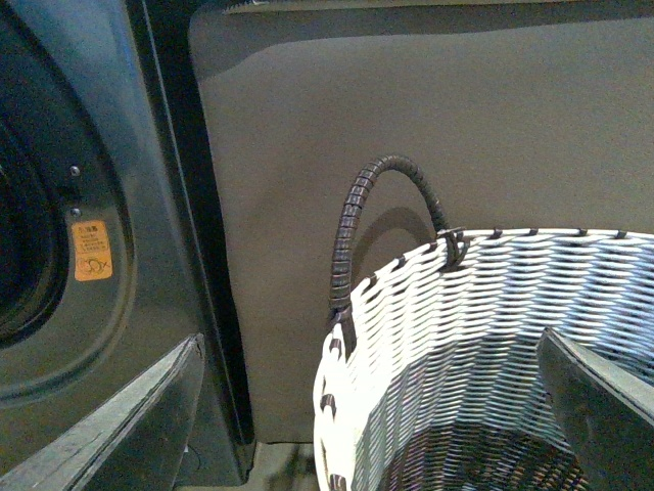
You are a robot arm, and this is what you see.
For this image, is the camera closer to pixel (382, 213) or not, when compared with pixel (105, 97)? -> No
What is the distance between the white woven basket at (491, 256) and pixel (382, 213), measured point to point? Use inches. -> 4.0 inches
How far away from the viewer does the white woven basket at (491, 256) sit? Use inches. -> 13.9 inches
what is distance of pixel (487, 173) to the camera
Use inches. -> 13.3 inches
